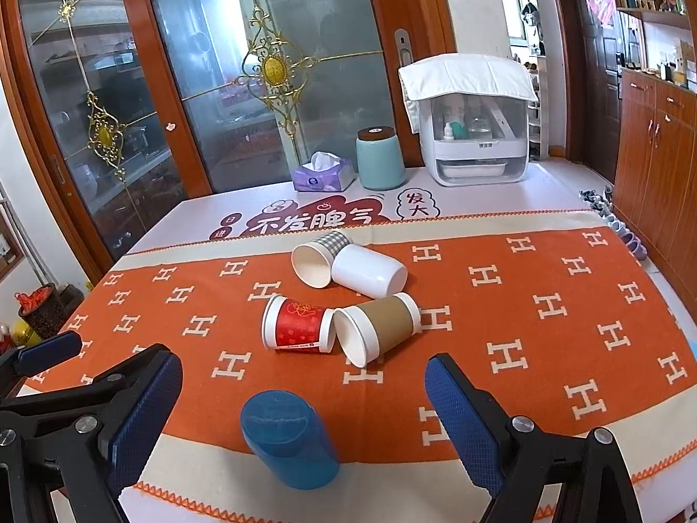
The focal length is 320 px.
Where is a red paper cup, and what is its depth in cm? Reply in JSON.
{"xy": [290, 324], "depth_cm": 38.4}
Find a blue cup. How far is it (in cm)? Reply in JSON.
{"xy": [285, 433], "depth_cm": 22.0}
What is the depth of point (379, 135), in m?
0.708
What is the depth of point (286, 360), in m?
0.411
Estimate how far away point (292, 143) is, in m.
0.937
